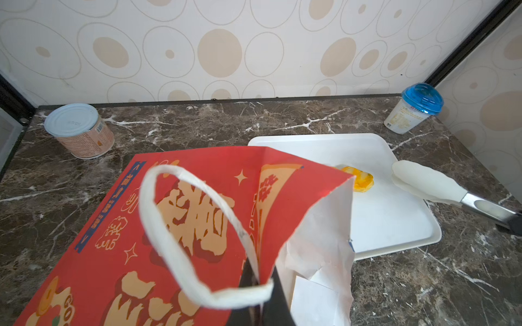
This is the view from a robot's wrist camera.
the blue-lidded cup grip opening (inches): 3.6
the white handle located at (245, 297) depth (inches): 2.6
